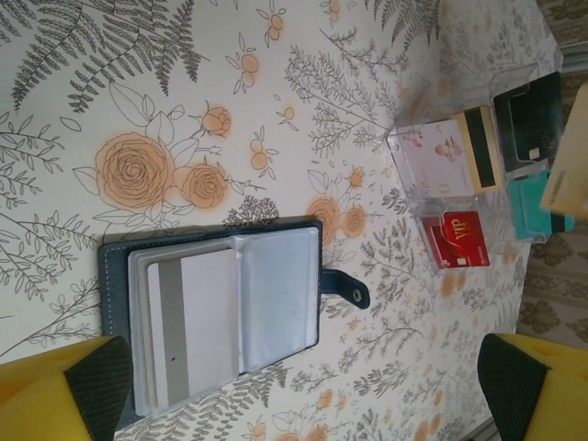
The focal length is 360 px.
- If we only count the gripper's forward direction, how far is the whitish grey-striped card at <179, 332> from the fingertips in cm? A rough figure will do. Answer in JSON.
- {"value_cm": 9}
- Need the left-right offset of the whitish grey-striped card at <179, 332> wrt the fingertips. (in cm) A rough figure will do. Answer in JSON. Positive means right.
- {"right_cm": -7}
